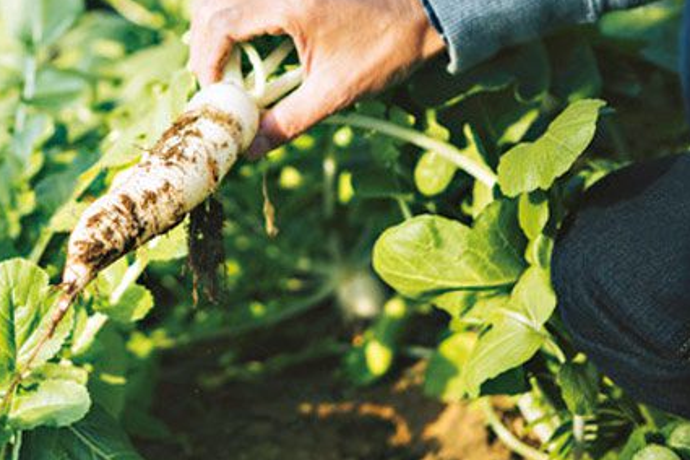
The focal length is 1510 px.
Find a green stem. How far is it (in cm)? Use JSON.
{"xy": [422, 145], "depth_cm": 84.3}
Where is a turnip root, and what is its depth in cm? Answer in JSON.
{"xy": [158, 189], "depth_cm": 77.8}
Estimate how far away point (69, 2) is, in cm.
105.4
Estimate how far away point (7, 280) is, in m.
0.75
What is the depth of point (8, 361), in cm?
75.4
